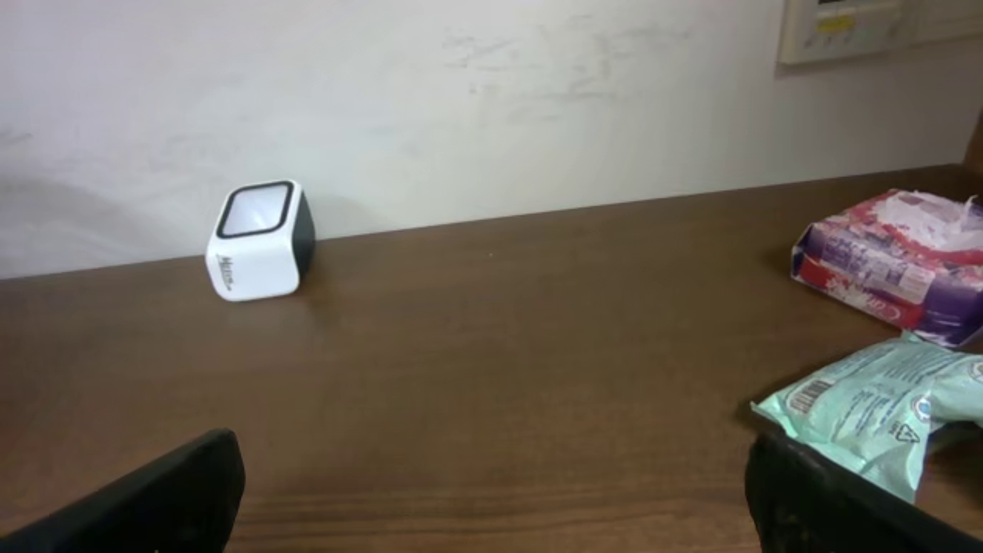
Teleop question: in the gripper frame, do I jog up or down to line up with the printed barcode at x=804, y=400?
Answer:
Down.
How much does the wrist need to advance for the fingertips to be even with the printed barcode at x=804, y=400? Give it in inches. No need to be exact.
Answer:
6 in.
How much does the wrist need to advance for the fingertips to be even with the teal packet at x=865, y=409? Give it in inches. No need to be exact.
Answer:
5 in.
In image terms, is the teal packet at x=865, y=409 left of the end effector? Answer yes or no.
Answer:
No.
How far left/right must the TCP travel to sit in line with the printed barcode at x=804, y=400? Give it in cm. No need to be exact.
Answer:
Right 17 cm.
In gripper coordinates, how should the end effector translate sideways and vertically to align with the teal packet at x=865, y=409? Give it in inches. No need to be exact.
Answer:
Right 8 in, down 4 in.
